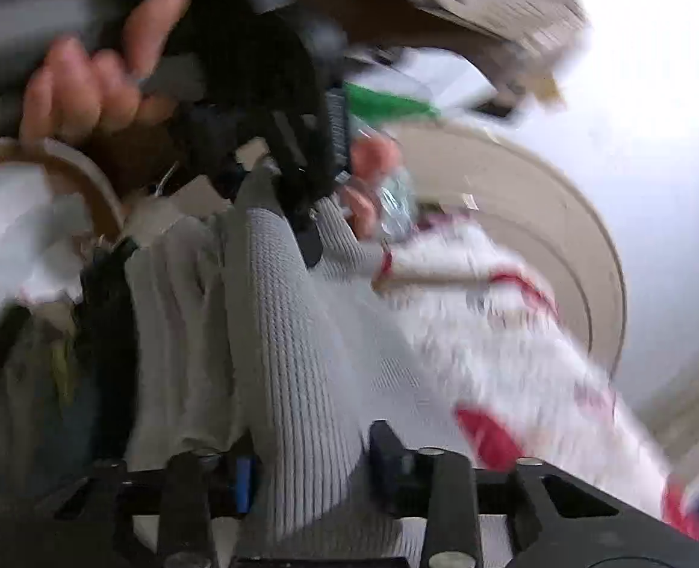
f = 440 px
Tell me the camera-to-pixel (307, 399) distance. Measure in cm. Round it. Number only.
11
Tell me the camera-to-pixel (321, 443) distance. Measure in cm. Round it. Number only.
10
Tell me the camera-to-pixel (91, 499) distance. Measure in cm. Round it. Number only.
7
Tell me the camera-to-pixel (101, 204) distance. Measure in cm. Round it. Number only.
48
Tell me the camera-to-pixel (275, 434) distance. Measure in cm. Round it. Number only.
10
